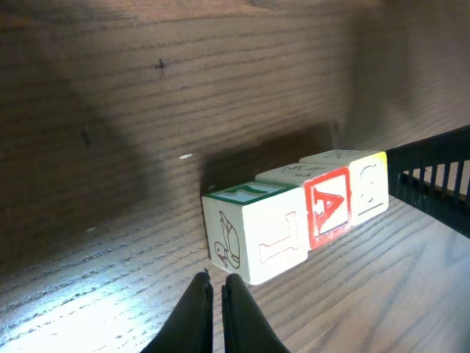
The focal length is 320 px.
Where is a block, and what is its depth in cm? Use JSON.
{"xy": [256, 212], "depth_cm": 11.2}
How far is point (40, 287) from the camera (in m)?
0.104
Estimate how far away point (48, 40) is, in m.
0.099
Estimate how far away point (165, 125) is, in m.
0.124
